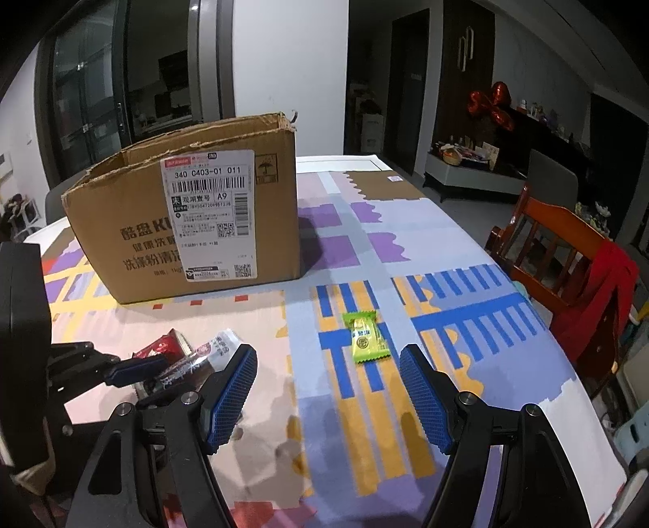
Operator: Using depth, how far is the green packet located at column 367, row 337 from the tabletop located at column 433, row 233? I need it in metres. Round it. Number only.
Robot: 0.22
Operator: Depth of the surface at column 362, row 352 from the viewer? I need it in metres. Round it. Number only.
Robot: 0.19
Operator: Is the green packet located at column 367, row 337 farther from the camera than the tabletop located at column 433, row 233, or is it the other way around?
Robot: tabletop
Operator: Along the viewing direction, how far away is the cardboard box located at column 194, row 215? I need it in metres. Round it. Number only.
Robot: 0.18
Operator: In this picture, how far from the camera is the surface at column 154, row 355? I need it in metres. Round it. Number only.
Robot: 0.15
Operator: distance from camera to the surface at column 262, row 119? I need it in metres. Round it. Number only.
Robot: 0.25
Operator: I need to know: is the surface at column 262, row 150 nearer the camera than the surface at column 327, row 350 is? True or false?
Robot: true
